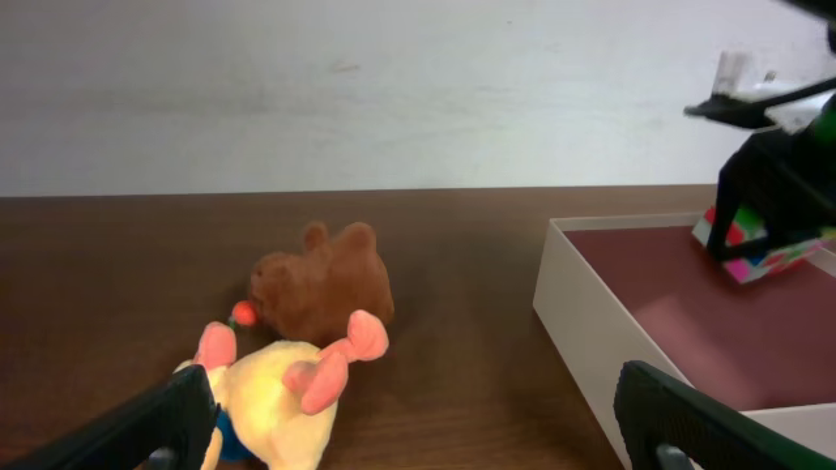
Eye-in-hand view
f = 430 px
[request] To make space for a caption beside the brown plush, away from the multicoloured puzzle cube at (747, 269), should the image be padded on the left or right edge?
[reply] left
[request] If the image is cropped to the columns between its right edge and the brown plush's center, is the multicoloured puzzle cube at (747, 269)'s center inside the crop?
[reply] yes
